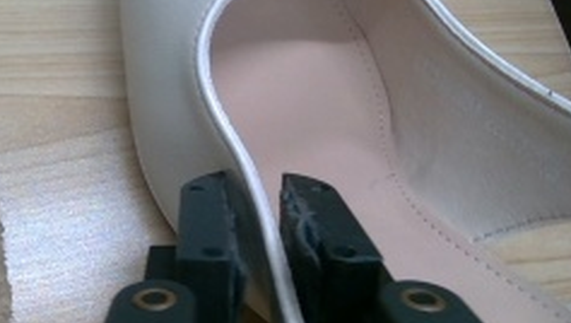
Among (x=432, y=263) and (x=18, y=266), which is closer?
(x=18, y=266)

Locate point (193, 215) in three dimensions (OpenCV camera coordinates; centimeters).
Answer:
(-1.6, 0.9, 8.7)

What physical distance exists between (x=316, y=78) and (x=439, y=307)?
0.092 meters

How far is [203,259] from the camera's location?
7.5 cm

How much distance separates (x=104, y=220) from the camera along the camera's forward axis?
4.91 inches

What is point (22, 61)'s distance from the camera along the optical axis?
130 mm

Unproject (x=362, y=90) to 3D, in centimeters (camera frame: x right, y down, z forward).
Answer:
(2.1, -2.0, 15.5)

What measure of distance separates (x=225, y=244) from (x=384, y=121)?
3.38 inches

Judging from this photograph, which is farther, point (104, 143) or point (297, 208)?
point (104, 143)

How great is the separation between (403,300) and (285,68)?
0.092 metres

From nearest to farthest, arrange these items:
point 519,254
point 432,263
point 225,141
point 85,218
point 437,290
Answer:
point 437,290 → point 225,141 → point 85,218 → point 432,263 → point 519,254

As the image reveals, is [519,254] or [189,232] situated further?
[519,254]

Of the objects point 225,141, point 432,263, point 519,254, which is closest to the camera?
point 225,141

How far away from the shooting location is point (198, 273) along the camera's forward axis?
0.075 m

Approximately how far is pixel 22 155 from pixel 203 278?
0.238 ft

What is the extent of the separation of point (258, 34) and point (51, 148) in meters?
0.065

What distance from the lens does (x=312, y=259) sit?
84 millimetres

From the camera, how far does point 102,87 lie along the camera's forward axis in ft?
0.448

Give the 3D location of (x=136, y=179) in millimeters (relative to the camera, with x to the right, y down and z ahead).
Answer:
(-39, 5, 132)

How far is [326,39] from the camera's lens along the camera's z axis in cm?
15.6

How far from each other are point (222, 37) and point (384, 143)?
5.4 centimetres

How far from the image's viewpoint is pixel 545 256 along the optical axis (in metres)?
0.180

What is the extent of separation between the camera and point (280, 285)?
88 mm
